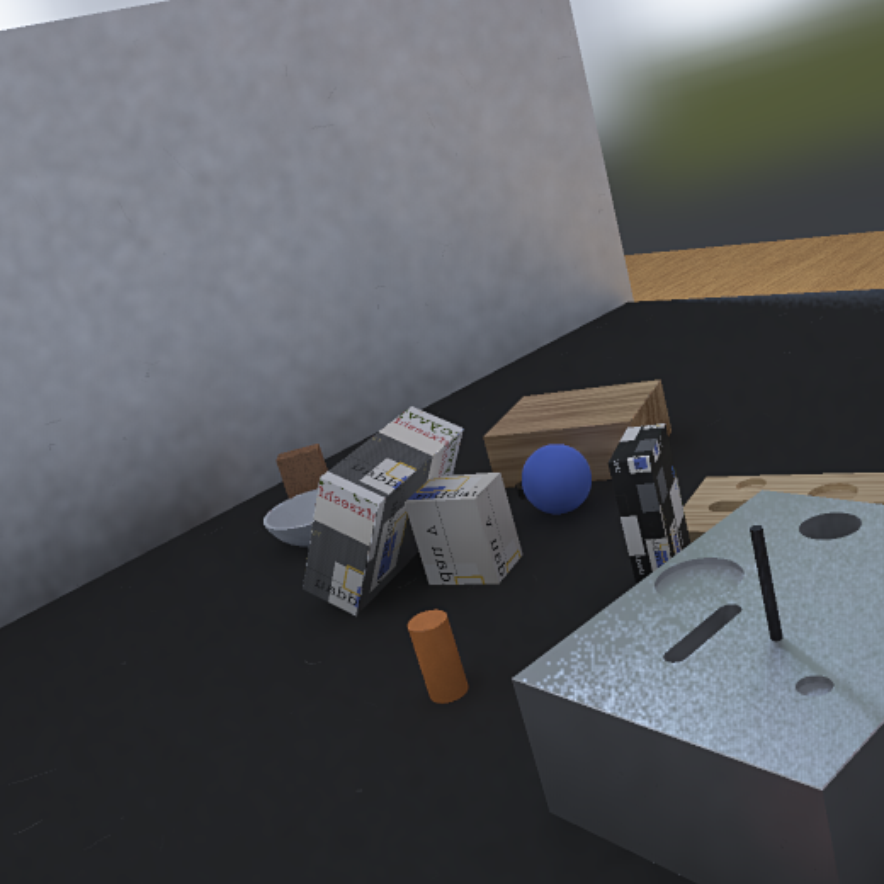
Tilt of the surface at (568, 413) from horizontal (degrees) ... 0 deg
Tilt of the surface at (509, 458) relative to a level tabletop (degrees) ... 90 deg
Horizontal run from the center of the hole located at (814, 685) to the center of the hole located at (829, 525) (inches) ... 5.5 in
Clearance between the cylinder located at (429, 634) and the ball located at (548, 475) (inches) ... 8.2 in
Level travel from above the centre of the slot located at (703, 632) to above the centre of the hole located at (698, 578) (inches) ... 2.0 in
